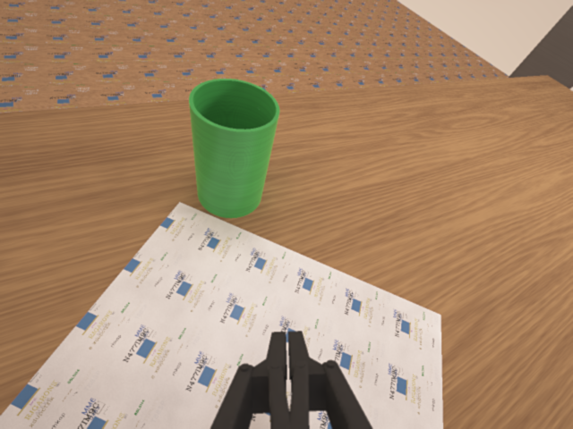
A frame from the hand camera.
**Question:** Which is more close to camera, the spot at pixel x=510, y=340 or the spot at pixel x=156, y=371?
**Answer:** The spot at pixel x=156, y=371.

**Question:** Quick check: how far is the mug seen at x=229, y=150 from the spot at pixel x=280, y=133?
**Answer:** Approx. 19.4 centimeters.

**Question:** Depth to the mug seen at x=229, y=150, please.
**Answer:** Approx. 20.9 centimeters.

